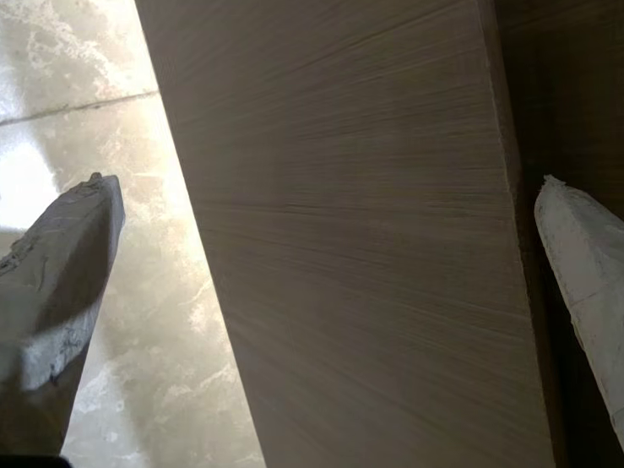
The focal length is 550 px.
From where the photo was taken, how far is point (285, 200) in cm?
21.7

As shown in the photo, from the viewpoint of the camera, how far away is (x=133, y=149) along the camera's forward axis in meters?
0.536

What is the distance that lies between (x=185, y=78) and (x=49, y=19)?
0.310 metres

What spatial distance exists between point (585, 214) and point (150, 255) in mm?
496

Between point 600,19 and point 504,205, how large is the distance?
0.042m

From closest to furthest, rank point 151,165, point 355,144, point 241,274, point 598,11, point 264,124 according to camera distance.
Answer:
1. point 598,11
2. point 355,144
3. point 264,124
4. point 241,274
5. point 151,165

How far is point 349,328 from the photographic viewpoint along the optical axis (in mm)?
203

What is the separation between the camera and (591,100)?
10.9cm

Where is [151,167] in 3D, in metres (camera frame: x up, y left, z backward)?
(0.068, 0.165, -0.547)

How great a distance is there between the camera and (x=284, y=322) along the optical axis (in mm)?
258

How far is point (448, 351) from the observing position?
0.157m

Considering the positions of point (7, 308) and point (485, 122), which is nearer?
point (7, 308)

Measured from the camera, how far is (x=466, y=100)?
12.5cm

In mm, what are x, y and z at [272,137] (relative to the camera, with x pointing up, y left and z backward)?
(38, 16, -210)

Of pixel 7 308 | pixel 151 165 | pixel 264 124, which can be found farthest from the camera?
pixel 151 165

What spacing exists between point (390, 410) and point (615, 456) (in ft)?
0.250

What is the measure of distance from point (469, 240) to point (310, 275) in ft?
0.305

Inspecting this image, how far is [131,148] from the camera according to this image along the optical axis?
1.756ft

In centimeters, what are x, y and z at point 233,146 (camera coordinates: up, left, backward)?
(4.0, 3.6, -24.7)

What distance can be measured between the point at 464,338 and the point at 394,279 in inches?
1.13

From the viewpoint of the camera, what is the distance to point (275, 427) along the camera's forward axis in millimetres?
326

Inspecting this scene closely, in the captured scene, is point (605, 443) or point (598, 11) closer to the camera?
point (598, 11)
